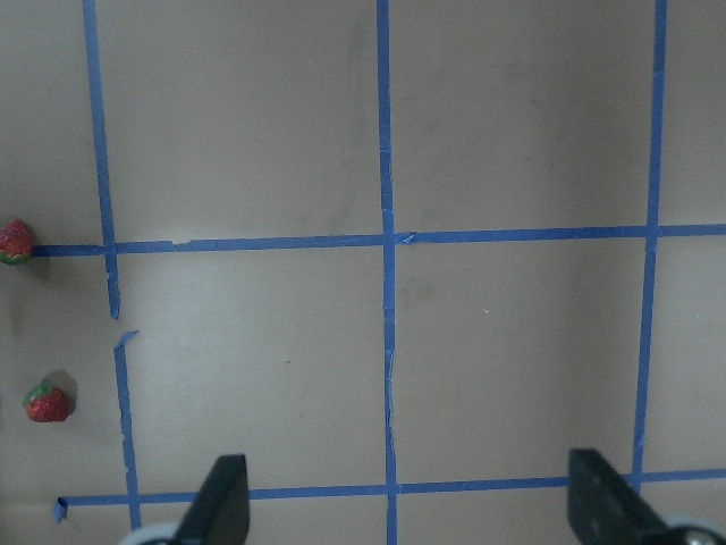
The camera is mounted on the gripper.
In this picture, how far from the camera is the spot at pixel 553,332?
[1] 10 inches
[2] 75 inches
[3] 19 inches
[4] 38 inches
[3]
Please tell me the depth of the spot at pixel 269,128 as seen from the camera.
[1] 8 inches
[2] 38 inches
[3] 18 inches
[3]
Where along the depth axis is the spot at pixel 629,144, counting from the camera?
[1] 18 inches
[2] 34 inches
[1]
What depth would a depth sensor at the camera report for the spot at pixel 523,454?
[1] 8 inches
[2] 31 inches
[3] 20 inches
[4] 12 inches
[3]
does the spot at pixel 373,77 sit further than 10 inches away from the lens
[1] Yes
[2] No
[1]
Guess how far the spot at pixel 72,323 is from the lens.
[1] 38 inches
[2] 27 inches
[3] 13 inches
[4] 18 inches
[4]
